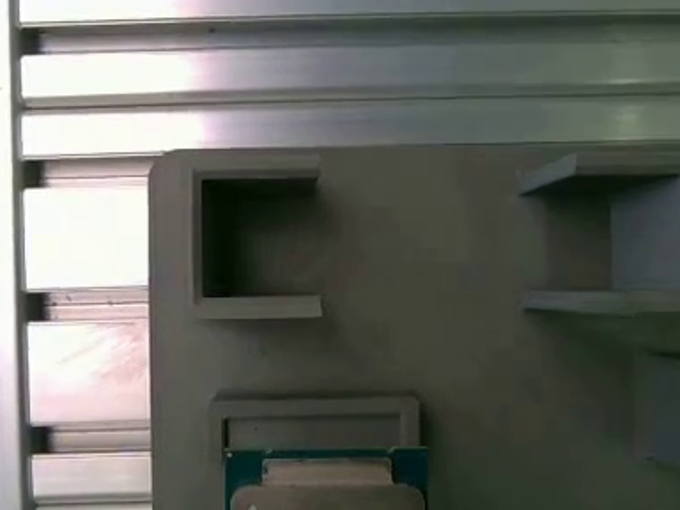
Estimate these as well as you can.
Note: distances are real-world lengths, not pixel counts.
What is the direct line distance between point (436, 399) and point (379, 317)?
approximately 0.029 meters
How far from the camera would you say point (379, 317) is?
approximately 0.206 meters
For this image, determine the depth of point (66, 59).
approximately 0.207 meters
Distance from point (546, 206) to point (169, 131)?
approximately 0.114 meters
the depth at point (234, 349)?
approximately 0.202 meters
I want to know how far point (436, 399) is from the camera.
approximately 0.206 meters
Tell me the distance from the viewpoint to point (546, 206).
approximately 0.211 meters
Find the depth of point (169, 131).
approximately 0.209 meters
